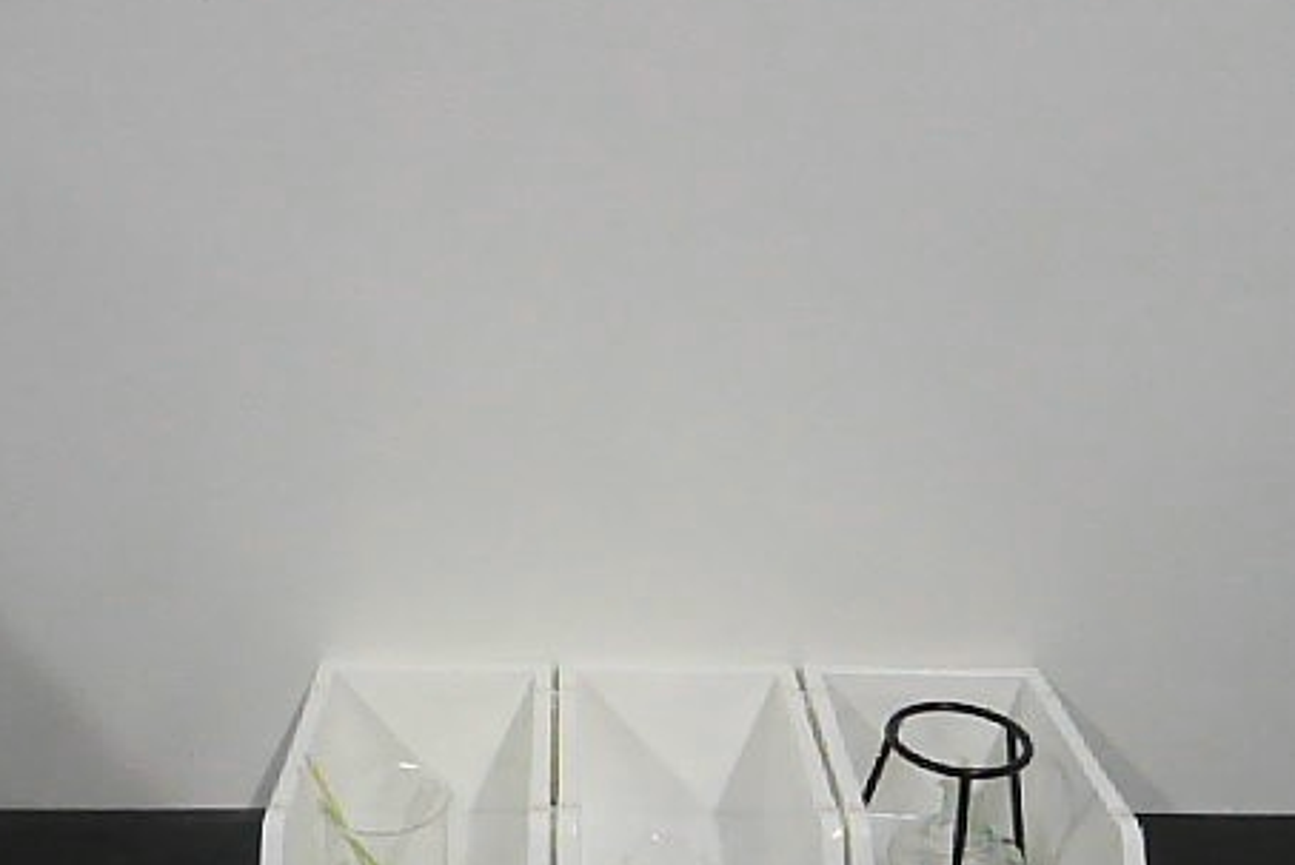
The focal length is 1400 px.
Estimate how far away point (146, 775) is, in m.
0.96
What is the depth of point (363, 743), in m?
0.93
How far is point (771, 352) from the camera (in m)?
0.84
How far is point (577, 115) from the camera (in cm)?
78.2
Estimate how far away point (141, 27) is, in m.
0.77
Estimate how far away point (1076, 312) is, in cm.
83.3
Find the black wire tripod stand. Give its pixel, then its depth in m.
(948, 703), 0.911 m
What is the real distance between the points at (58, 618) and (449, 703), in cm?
25.8
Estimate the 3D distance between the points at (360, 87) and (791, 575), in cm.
38.6
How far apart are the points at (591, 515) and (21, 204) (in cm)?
38.0
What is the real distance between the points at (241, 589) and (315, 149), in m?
0.28
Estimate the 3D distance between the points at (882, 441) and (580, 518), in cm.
19.1
